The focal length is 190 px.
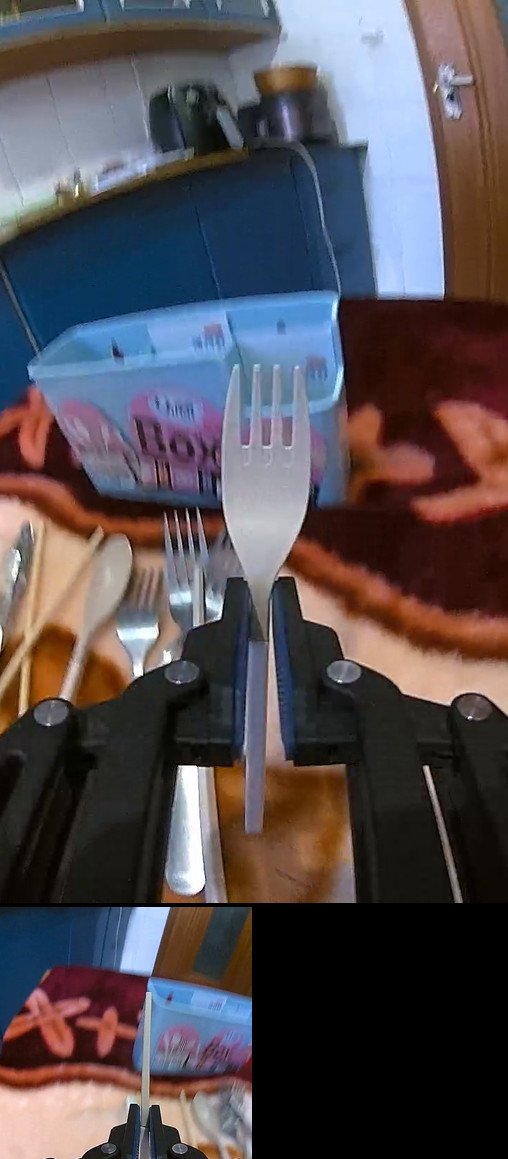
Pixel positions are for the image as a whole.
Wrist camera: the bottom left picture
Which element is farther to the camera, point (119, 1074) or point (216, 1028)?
point (119, 1074)

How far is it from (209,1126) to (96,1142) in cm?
13.5

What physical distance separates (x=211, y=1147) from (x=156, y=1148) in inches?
6.55

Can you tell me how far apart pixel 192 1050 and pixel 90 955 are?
1.044 m

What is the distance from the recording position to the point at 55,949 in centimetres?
78.0

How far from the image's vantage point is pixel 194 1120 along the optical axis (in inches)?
8.21

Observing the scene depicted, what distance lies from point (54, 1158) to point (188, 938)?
4.890ft

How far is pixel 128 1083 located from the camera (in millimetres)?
238

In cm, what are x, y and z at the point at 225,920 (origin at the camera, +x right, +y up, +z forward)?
(67.8, 85.0, 110.7)

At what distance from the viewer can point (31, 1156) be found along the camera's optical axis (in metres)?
0.151

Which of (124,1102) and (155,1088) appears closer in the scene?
(124,1102)

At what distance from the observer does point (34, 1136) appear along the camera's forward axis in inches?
6.58

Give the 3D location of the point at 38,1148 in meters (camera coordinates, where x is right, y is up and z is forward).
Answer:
(-0.093, -0.113, 0.159)

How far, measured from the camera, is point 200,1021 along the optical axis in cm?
21.0

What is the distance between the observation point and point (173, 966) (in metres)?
1.440

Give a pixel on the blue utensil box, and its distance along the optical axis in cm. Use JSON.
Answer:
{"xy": [201, 1033], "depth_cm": 22.2}

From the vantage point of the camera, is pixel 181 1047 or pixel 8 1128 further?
pixel 181 1047

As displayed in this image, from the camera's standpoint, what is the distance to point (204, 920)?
1.159m
